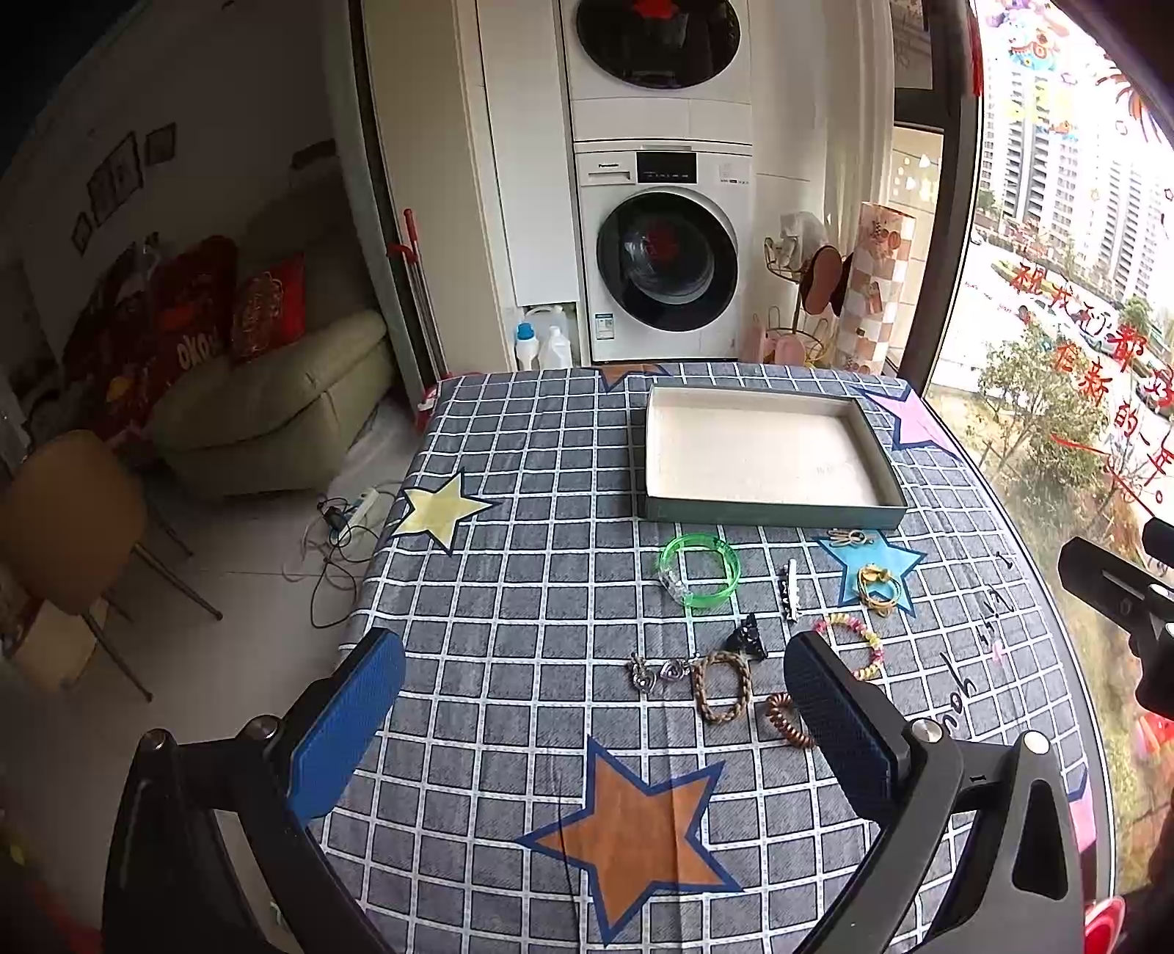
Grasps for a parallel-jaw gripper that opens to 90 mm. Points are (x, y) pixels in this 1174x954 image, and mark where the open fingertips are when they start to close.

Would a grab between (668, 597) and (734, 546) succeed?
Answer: Yes

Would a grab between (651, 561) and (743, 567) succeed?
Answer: Yes

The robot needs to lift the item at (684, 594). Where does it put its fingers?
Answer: [[650, 559], [745, 578]]

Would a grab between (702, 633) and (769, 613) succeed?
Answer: Yes

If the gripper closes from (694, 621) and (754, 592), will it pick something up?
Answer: No

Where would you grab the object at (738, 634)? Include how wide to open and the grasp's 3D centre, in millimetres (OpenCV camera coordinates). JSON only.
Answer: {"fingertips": [[737, 614], [760, 669]], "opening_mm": 54, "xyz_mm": [131, 116, 350]}

